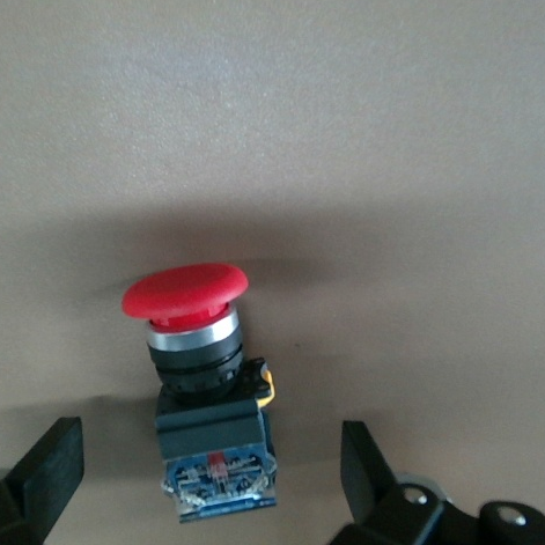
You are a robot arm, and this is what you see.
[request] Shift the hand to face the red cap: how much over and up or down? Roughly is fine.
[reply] Needs 0.01 meters to the left and 0.05 meters up to point at the red cap.
